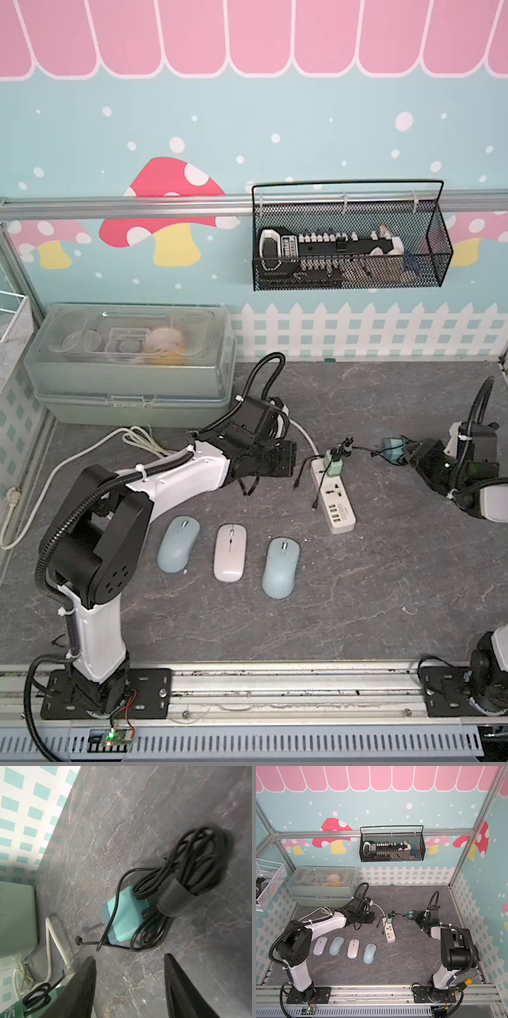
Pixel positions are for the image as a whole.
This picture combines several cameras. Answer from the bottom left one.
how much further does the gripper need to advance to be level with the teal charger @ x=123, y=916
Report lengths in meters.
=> The teal charger @ x=123, y=916: 0.045 meters.
